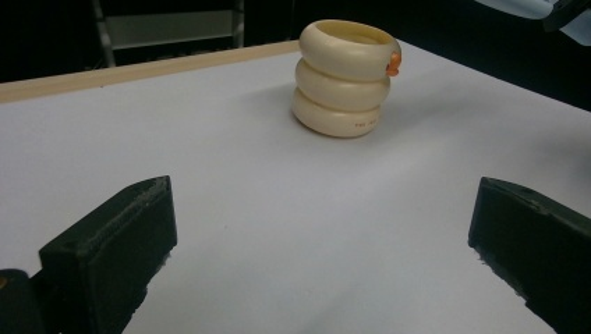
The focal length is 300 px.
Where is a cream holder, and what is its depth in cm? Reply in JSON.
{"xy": [350, 52], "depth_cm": 27.1}
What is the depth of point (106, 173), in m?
0.245
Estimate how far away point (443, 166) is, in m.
0.319
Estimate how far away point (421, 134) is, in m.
0.365
